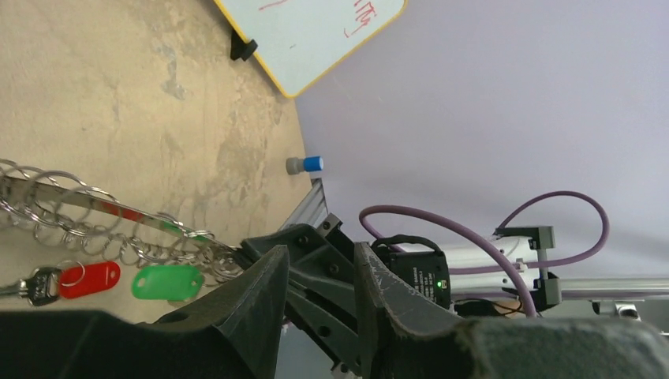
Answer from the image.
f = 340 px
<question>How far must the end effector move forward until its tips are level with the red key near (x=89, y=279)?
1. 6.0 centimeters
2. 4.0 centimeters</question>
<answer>2. 4.0 centimeters</answer>
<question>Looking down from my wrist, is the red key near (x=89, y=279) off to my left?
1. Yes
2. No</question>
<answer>1. Yes</answer>
